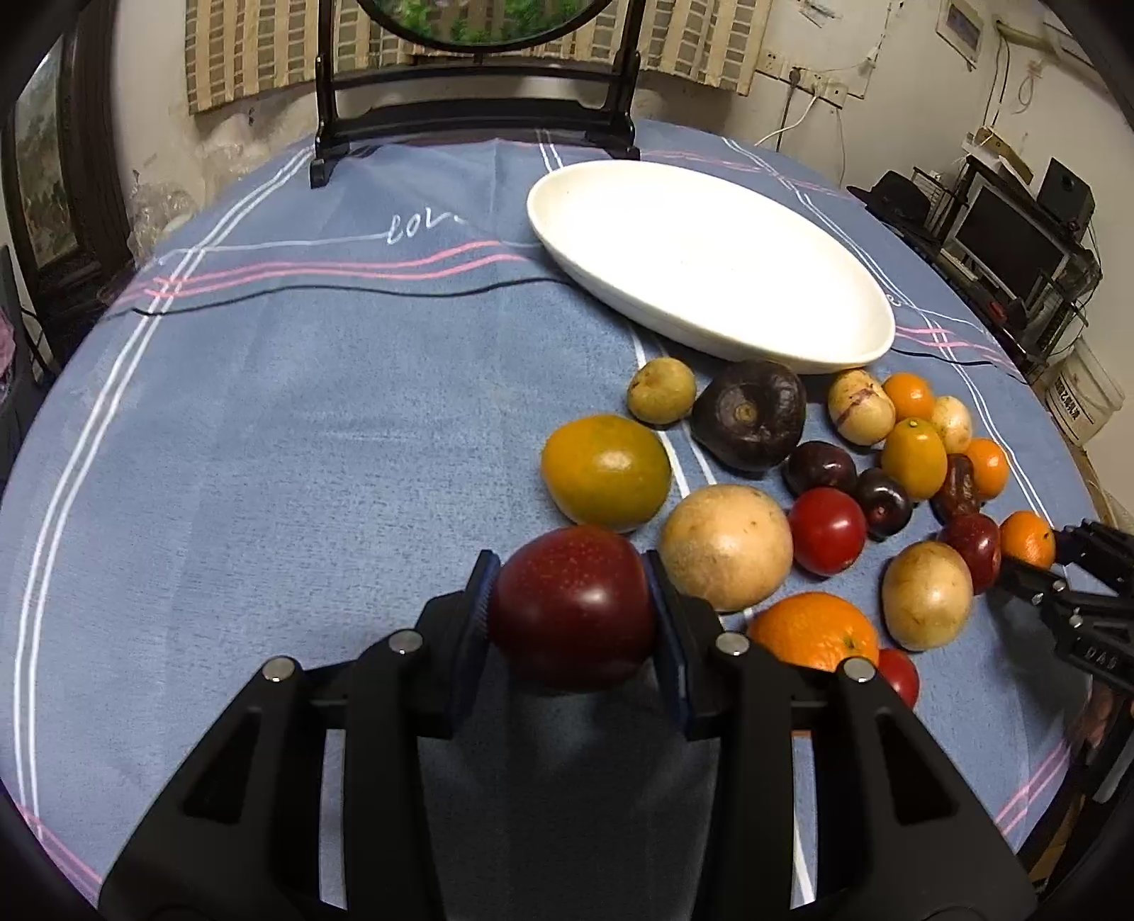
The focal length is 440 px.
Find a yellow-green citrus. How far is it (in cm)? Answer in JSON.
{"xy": [607, 472], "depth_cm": 12.6}
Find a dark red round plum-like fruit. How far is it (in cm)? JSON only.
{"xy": [573, 608], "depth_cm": 8.9}
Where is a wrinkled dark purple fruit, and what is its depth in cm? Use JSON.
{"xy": [752, 416], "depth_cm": 15.8}
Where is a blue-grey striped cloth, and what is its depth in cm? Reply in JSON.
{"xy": [284, 440], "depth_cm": 15.0}
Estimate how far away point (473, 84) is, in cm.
77.8
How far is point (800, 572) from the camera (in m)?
0.144
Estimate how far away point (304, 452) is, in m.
0.149
